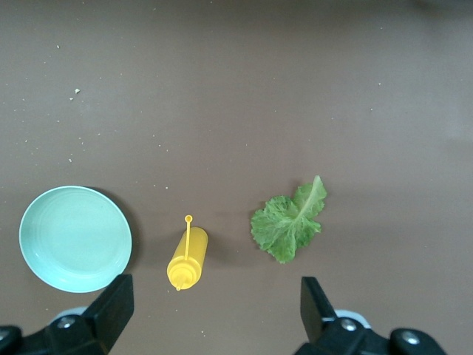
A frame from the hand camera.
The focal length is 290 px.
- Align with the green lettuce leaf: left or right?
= right
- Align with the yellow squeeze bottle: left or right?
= left
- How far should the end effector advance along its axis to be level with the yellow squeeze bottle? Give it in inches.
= 8.5
